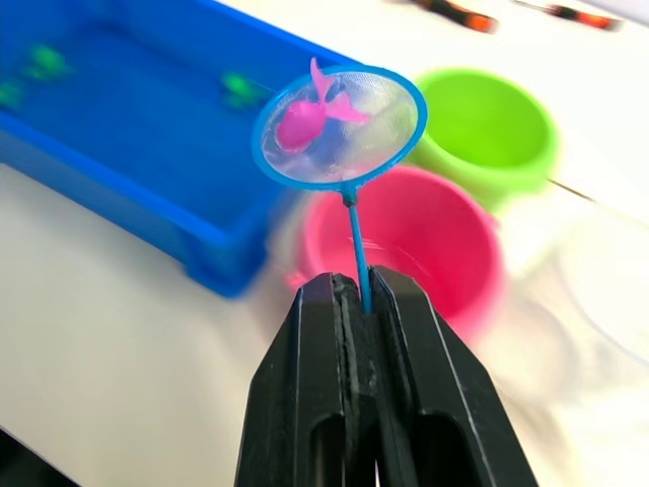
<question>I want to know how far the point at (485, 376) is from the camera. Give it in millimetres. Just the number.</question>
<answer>61</answer>
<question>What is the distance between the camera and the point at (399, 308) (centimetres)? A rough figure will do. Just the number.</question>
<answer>7</answer>
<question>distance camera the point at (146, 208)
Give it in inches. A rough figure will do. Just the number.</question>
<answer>9</answer>
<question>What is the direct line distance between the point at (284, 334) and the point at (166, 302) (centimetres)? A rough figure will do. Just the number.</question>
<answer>22</answer>
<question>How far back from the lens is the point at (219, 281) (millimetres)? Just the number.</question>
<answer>264</answer>
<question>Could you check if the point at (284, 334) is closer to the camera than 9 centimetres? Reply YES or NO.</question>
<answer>YES.</answer>
